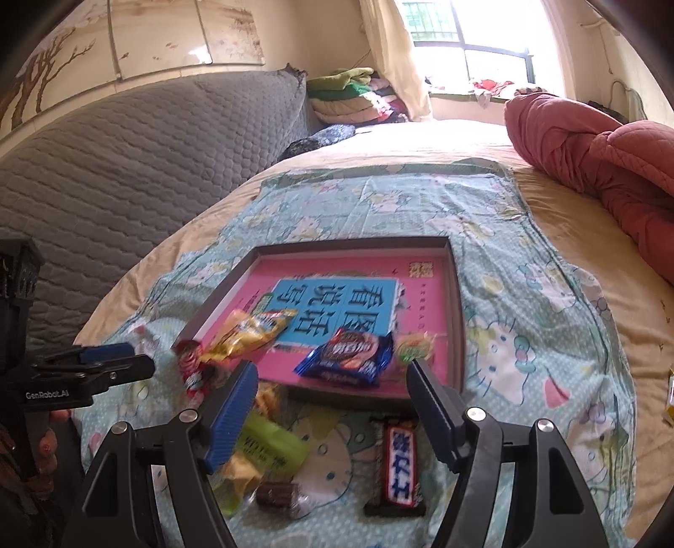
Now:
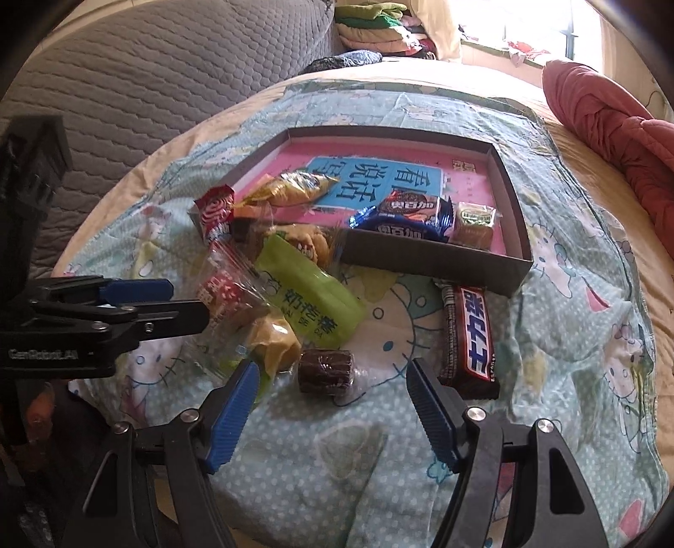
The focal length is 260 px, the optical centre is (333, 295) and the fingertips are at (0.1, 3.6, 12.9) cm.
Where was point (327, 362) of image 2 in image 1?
[274, 494]
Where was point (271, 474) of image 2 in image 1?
out of view
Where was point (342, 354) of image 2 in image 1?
[286, 488]
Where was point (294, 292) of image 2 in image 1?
[251, 438]
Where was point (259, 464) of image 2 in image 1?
out of view
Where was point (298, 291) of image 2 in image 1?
[254, 438]
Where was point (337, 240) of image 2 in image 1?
[282, 395]
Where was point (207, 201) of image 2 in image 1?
[181, 350]
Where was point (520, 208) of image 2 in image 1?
[471, 314]
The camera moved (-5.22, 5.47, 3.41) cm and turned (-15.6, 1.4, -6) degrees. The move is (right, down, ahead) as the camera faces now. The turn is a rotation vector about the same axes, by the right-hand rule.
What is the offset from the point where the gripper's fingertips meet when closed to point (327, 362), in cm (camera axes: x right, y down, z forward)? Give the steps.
Same point in image 1: (274, 494)
Lens distortion: too large to triangulate
Depth ≈ 13.1 cm
Right of the camera = (x − centre x) × depth ÷ focal length = (327 − 333) × 13.1 ÷ 260 = -0.3 cm
Down from the camera = (y − centre y) × depth ÷ focal length = (362 − 295) × 13.1 ÷ 260 = 3.4 cm
Offset = (right, down, depth) − fingertips = (-0.3, 3.4, 13.1) − (0.1, 3.6, 12.9) = (-0.4, -0.2, 0.2) cm
Between the fingers? yes
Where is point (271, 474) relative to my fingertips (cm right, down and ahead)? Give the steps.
Same point in image 1: out of view, so can't triangulate
Depth ≈ 11.0 cm
Right of the camera ≈ -3.3 cm
Down from the camera ≈ 9.4 cm
Offset = (right, down, depth) − fingertips = (-3.3, 9.4, 11.0) − (0.1, 3.6, 12.9) = (-3.4, 5.8, -1.9) cm
Between the fingers? no
